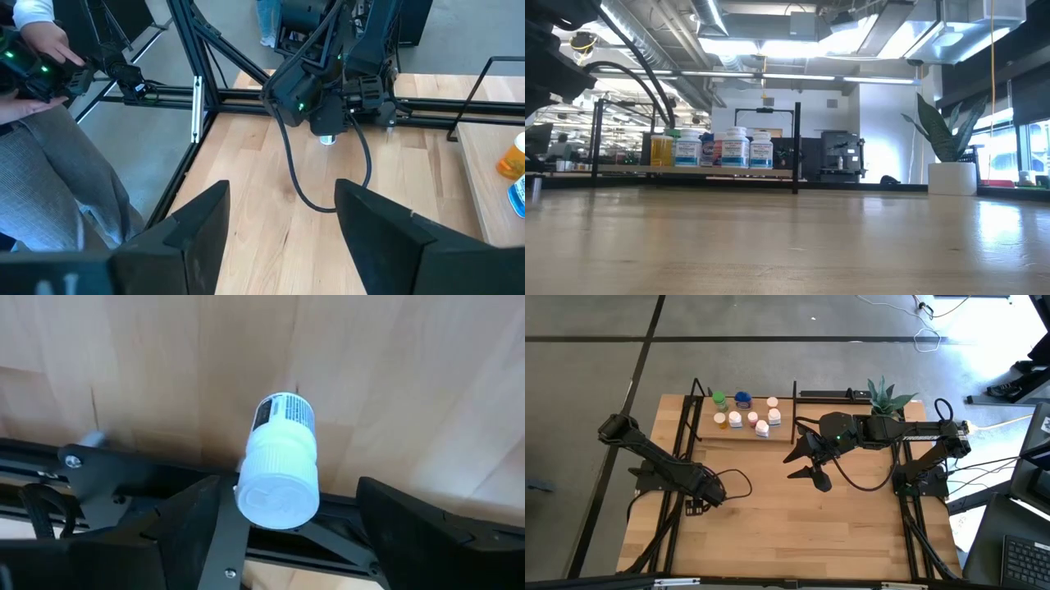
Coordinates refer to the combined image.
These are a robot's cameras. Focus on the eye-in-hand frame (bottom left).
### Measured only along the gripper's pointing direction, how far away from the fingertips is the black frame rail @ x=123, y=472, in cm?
4 cm.

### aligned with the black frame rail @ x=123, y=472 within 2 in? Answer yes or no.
No.

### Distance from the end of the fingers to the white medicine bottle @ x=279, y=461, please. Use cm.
2 cm.

